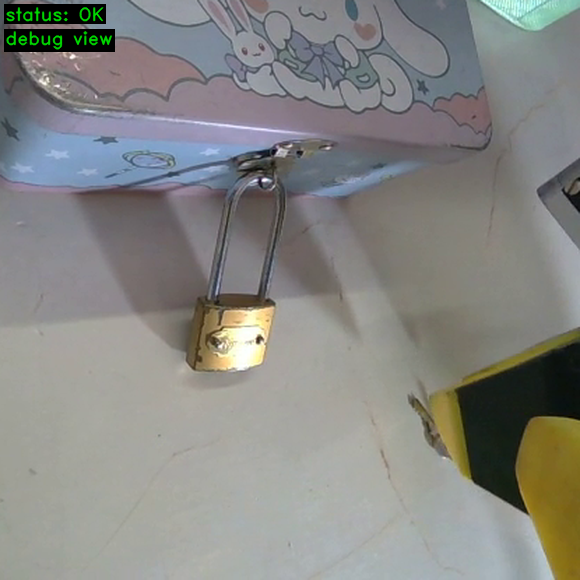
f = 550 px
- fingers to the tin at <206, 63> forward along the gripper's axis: 8.0 cm
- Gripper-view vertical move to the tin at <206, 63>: Up
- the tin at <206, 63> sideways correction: Left 0.9 cm
